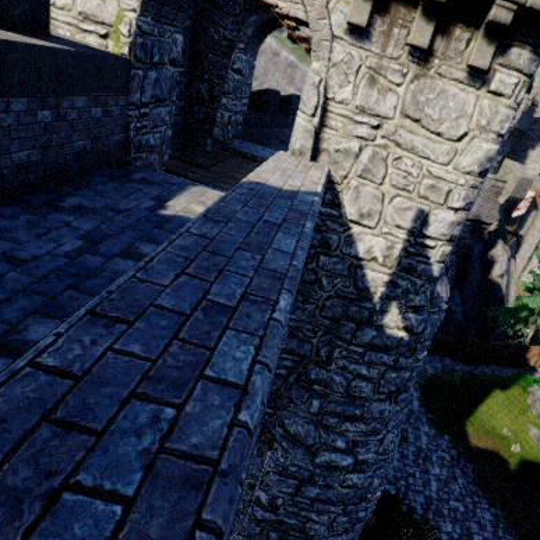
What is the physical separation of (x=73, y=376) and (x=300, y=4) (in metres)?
15.5

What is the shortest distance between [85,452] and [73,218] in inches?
196

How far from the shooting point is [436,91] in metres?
7.64

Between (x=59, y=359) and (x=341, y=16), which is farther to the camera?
(x=341, y=16)

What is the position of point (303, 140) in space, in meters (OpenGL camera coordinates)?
(0.62, 2.13, -8.07)

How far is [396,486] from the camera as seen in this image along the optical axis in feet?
52.1

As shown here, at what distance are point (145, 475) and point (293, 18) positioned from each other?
16.2 meters

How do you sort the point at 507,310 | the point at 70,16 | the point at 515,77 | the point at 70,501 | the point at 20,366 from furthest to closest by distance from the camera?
the point at 507,310
the point at 70,16
the point at 515,77
the point at 20,366
the point at 70,501

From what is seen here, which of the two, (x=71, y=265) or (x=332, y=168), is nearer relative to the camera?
(x=71, y=265)

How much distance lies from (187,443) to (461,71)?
778cm

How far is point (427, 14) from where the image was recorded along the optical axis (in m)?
7.24

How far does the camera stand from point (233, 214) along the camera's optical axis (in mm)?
4217

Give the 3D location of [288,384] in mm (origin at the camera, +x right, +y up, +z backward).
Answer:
(437, -2697, -10049)

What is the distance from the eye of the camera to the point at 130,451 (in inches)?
58.0

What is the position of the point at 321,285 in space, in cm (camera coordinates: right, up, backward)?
(108, -37, -909)

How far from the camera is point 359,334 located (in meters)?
9.15

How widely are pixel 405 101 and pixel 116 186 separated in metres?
4.88

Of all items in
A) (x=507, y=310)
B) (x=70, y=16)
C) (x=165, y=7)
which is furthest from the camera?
(x=507, y=310)

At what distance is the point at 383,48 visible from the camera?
7.59 metres

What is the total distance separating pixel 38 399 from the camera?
63.2 inches

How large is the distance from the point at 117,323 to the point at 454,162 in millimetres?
7288

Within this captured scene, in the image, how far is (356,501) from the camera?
33.7 ft

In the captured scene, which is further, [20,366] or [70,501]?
[20,366]
